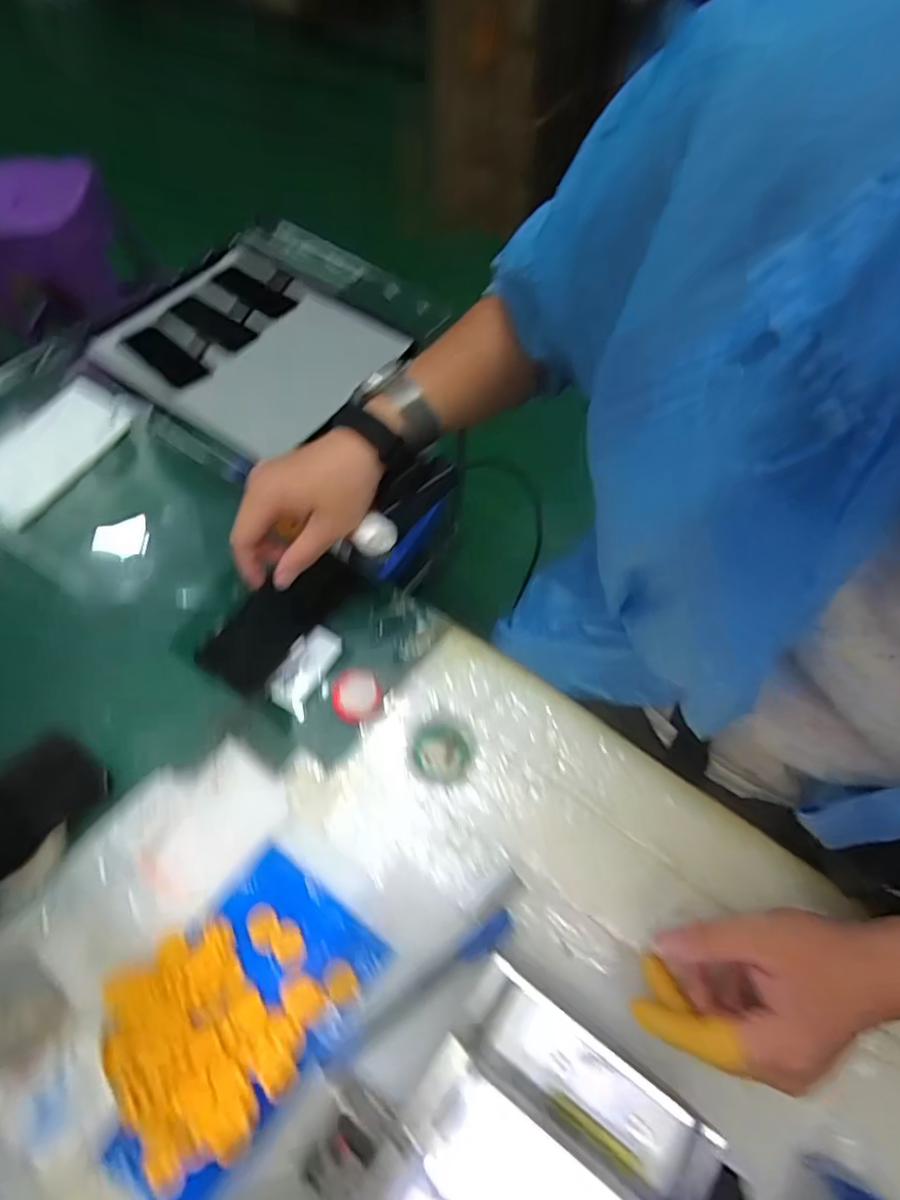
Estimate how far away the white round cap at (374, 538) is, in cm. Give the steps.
Opposite edges: (389, 519), (361, 555)
Actual span across the view ~ 3.5 cm
Span in pixels = sqrt((389 - 361)**2 + (555 - 519)**2) = 46 px
Focal length ~ 570 px
Distance from the camera = focal length * actual span / span in pixels = 570 * 3.5 / 46 = 43.4 cm
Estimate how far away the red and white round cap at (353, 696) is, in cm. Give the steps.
Opposite edges: (356, 668), (356, 724)
Actual span across the view ~ 4.5 cm
Span in pixels = 724 - 668 = 56 px
Distance from the camera = focal length * actual span / span in pixels = 570 * 4.5 / 56 = 45.8 cm
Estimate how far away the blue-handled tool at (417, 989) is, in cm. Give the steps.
Opposite edges: (325, 1071), (511, 915)
Actual span across the view ~ 15.2 cm
Span in pixels = sqrt((511 - 325)**2 + (1071 - 915)**2) = 243 px
Distance from the camera = focal length * actual span / span in pixels = 570 * 15.2 / 243 = 35.7 cm
